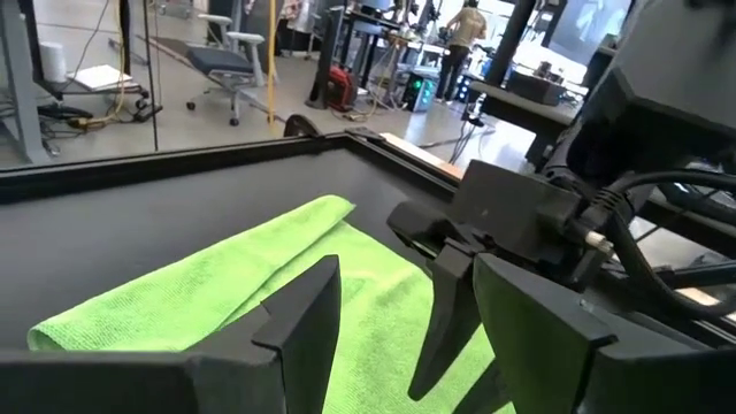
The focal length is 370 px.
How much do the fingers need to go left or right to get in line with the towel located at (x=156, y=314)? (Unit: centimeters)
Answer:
Maybe 16.2 cm to the left.
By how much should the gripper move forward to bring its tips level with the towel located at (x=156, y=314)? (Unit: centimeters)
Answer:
Roughly 12.4 cm ahead of the tips.
